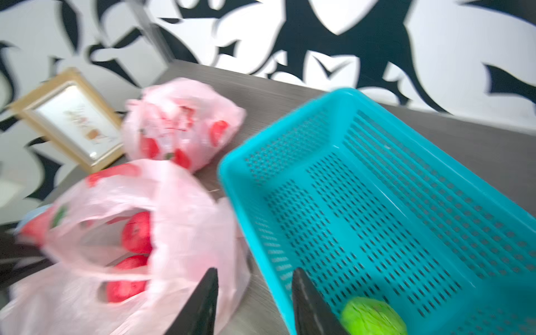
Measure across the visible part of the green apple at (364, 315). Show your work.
Physical size: about 6.7 cm
Opposite edges: (340, 315), (399, 315)
Apparent size = 399 - 340 = 59 px
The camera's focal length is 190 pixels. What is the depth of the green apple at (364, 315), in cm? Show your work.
Depth = focal length * physical size / apparent size = 190 * 6.7 / 59 = 21.6 cm
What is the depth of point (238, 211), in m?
0.245
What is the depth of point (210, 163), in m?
0.441
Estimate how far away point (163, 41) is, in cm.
65.2
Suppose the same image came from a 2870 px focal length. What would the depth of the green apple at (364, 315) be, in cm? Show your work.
Depth = focal length * physical size / apparent size = 2870 * 6.7 / 59 = 325.9 cm
